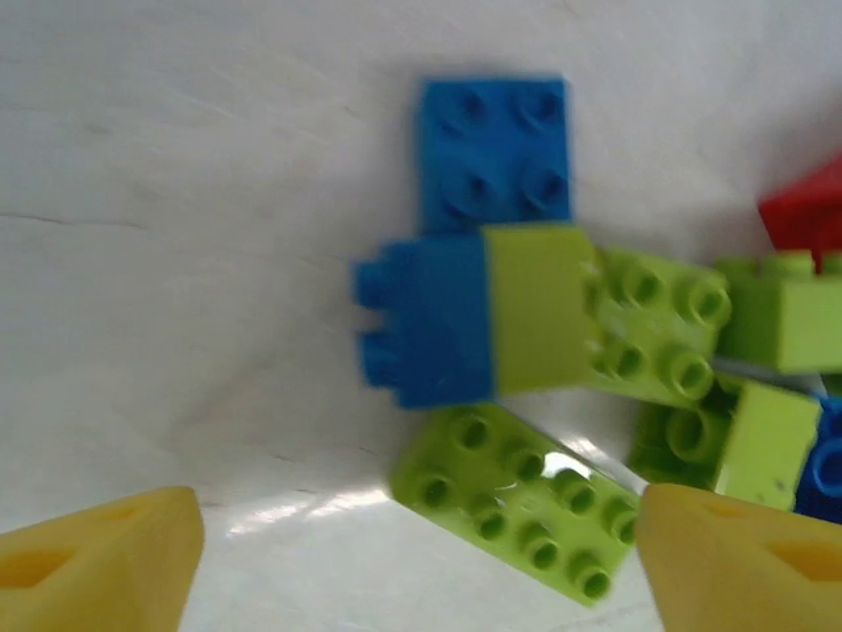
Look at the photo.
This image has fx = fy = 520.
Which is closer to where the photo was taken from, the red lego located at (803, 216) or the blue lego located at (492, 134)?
The blue lego

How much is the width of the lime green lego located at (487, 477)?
Around 1.2 in

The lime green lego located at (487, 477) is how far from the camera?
Around 4.8 in

